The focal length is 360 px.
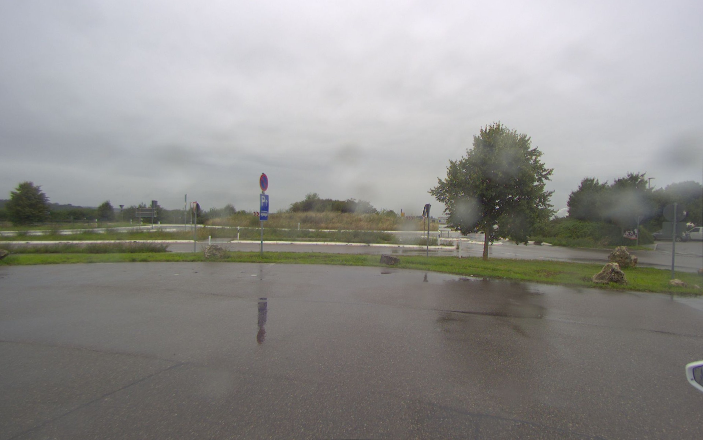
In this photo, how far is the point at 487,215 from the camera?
14.9 m

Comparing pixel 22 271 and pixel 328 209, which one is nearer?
pixel 22 271

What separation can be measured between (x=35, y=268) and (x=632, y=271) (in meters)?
18.2

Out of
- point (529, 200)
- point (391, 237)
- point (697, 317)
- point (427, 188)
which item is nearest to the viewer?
point (697, 317)

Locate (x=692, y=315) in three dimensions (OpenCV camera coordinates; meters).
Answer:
(5.68, 1.50, 6.05)

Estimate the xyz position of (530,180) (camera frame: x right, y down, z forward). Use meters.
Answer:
(6.81, -1.55, 13.93)

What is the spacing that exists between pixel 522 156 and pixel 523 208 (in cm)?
318

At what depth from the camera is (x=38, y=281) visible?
23.9 feet

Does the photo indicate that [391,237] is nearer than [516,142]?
No

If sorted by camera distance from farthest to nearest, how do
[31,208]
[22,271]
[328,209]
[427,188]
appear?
[328,209] > [31,208] > [427,188] > [22,271]

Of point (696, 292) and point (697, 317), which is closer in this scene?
point (697, 317)

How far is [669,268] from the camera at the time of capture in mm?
13983

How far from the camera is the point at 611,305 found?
656cm

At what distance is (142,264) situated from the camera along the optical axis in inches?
396

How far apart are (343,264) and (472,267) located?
398 centimetres

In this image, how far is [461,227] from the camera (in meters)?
15.4

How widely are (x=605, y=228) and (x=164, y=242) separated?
39.5m

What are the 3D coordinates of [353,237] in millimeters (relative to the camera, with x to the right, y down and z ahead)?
(-18, 1198, 29847)

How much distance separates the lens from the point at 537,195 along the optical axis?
15028 millimetres

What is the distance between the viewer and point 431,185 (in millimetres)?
16445

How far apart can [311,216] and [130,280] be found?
41711 mm

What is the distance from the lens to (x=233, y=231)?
111 feet

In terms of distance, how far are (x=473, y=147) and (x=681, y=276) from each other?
8524 millimetres
